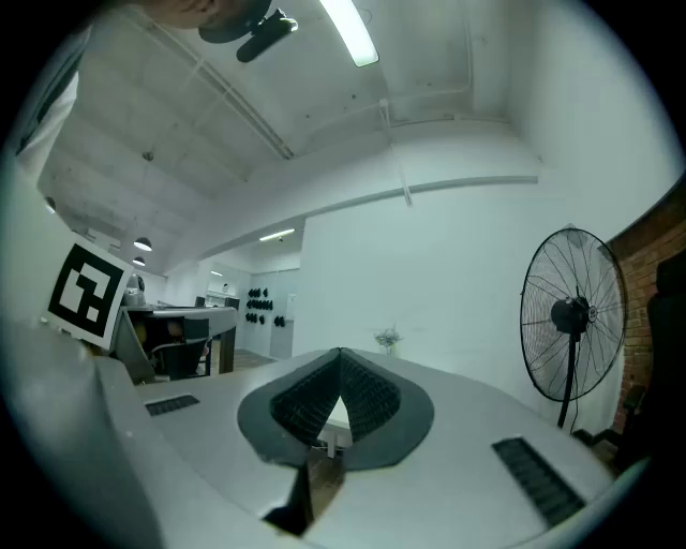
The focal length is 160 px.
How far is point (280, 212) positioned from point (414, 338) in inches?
73.96

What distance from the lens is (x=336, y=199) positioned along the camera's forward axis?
1.513 metres

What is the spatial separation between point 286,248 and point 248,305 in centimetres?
209.3

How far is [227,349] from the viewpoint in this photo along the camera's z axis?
181.1 centimetres

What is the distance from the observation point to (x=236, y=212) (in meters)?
2.307

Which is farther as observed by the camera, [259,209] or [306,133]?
[259,209]

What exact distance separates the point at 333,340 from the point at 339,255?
2.297 ft

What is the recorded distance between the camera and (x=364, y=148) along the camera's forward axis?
1.567 m

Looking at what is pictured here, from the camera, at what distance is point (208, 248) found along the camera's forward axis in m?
2.494

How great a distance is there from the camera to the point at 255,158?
2.115 metres

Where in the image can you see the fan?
[573, 311]

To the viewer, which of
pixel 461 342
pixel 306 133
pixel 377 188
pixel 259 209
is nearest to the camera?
pixel 461 342

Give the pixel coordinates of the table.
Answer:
[334,426]

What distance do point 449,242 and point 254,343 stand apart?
4.699m

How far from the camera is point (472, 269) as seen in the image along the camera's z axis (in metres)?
0.931

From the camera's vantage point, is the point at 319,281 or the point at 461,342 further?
the point at 319,281

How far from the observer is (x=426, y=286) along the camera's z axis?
1038 mm

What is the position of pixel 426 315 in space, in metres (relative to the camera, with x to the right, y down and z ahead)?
(0.551, 0.294, 0.986)

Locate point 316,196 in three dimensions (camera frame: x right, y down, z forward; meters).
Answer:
(-0.283, -0.804, 1.635)
